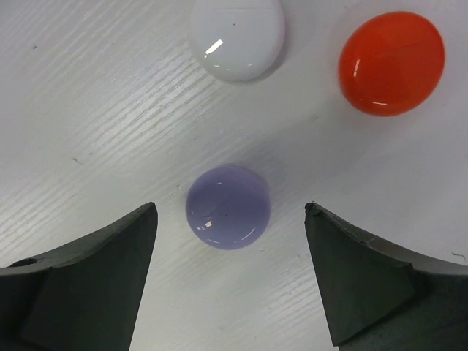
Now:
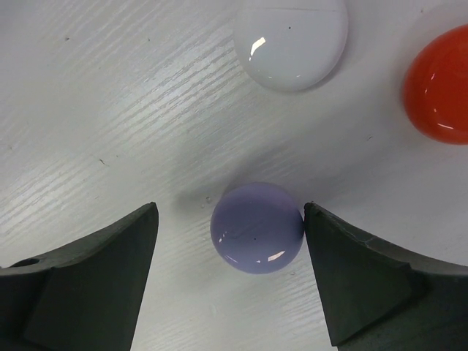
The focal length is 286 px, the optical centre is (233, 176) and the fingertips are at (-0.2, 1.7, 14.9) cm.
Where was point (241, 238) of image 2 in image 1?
[214, 215]
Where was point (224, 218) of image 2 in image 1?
[196, 199]
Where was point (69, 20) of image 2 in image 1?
[36, 29]
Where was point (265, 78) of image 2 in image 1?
[219, 71]
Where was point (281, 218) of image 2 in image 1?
[249, 195]
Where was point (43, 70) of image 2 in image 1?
[13, 78]
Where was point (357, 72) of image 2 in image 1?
[299, 62]
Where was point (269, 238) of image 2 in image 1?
[239, 214]
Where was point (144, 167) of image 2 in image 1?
[116, 162]
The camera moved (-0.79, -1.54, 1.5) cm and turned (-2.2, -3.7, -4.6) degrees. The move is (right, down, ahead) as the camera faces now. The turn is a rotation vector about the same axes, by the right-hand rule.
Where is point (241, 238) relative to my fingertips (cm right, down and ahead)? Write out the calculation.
In image 1: (214, 215)
Lens distortion: small
Corrected for the turn = (214, 215) rotated by (2.2, 3.7, 4.6) degrees = (230, 203)
Parallax in y = 203 − 238 = -35 px
Pixels from centre = 203 − 176 = 27 px
Depth = (focal length × move down − pixels from centre × move ahead) ÷ parallax = (286 × (-1.54) − 27 × 1.5) ÷ (-35) = (-440.44 − 40.5) ÷ (-35) = -480.94 ÷ (-35) = 13.7 cm
Right of the camera = (x − centre x) × depth ÷ focal length = (241 − 233) × 13.7 ÷ 286 = 0.4 cm
Down from the camera = (y − centre y) × depth ÷ focal length = (238 − 176) × 13.7 ÷ 286 = 3.0 cm
Offset = (right, down, depth) − fingertips = (0.4, 3.0, 13.7) − (-0.2, 1.7, 14.9) = (0.6, 1.3, -1.2) cm
Between the fingers? yes
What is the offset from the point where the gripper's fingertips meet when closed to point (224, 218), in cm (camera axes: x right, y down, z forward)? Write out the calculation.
In image 1: (196, 199)
Lens distortion: small
Corrected for the turn = (196, 199) rotated by (2.2, 3.7, 4.6) degrees = (213, 186)
Parallax in y = 186 − 218 = -32 px
Pixels from centre = 186 − 176 = 10 px
Depth = (focal length × move down − pixels from centre × move ahead) ÷ parallax = (286 × (-1.54) − 10 × 1.5) ÷ (-32) = (-440.44 − 15) ÷ (-32) = -455.44 ÷ (-32) = 14.2 cm
Right of the camera = (x − centre x) × depth ÷ focal length = (224 − 233) × 14.2 ÷ 286 = -0.4 cm
Down from the camera = (y − centre y) × depth ÷ focal length = (218 − 176) × 14.2 ÷ 286 = 2.1 cm
Offset = (right, down, depth) − fingertips = (-0.4, 2.1, 14.2) − (-0.2, 1.7, 14.9) = (-0.2, 0.4, -0.7) cm
Between the fingers? yes
